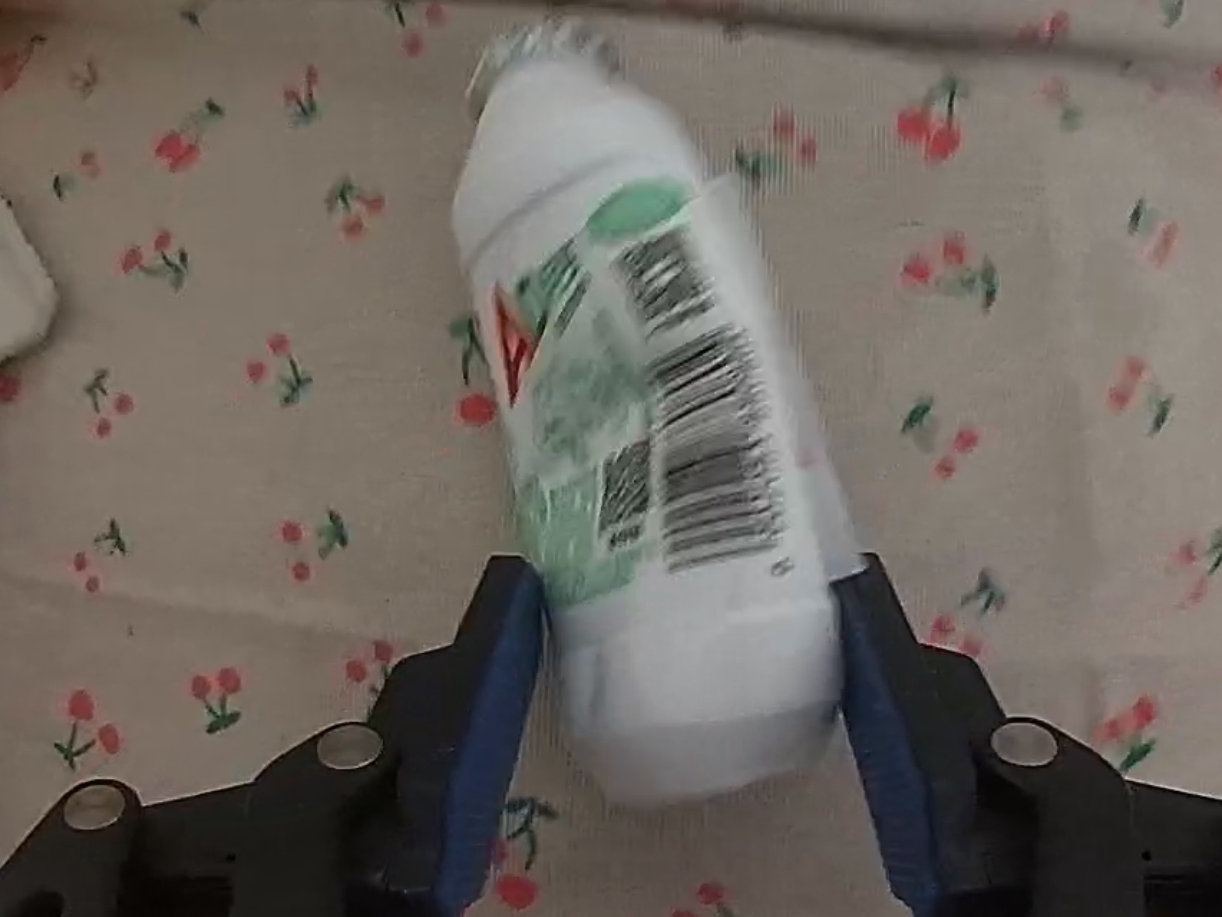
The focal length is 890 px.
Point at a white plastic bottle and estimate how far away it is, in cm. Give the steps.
Location: (651, 408)
Endpoints: (504, 437), (802, 370)
Span in pixels = √((802 − 504)² + (437 − 370)²) = 305 px
Actual span ≈ 4.1 cm
Distance from the camera = focal length × actual span ÷ span in pixels = 890 × 4.1 ÷ 305 = 12.0 cm
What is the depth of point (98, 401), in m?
0.142
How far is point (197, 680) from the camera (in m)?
0.126
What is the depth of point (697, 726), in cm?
9.8
